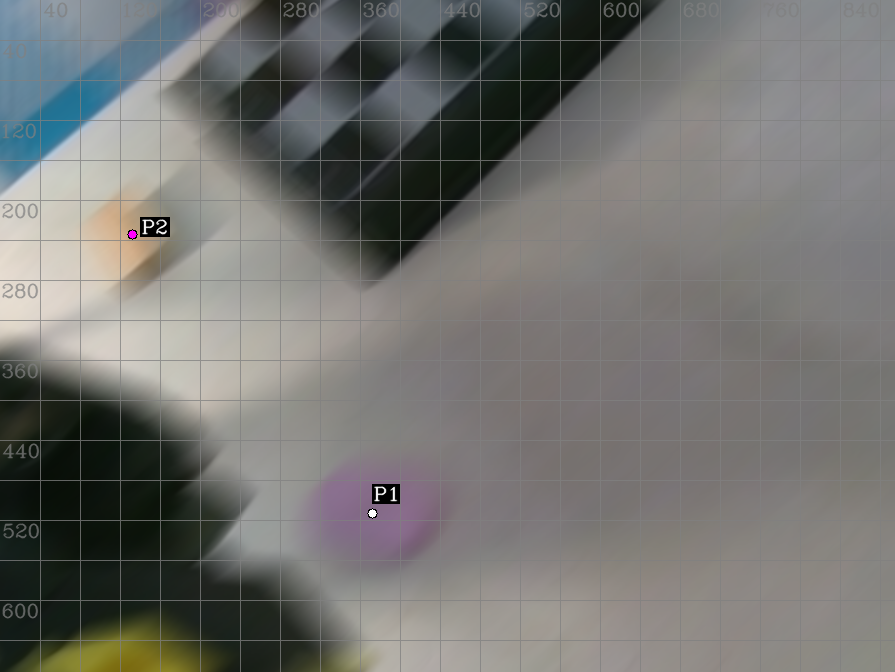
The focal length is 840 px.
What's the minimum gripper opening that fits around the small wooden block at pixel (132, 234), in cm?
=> About 3.1 centimetres
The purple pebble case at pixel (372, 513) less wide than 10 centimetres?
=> Yes
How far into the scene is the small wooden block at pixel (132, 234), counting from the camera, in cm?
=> About 49.5 centimetres
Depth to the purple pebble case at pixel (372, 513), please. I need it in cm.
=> About 38.1 centimetres
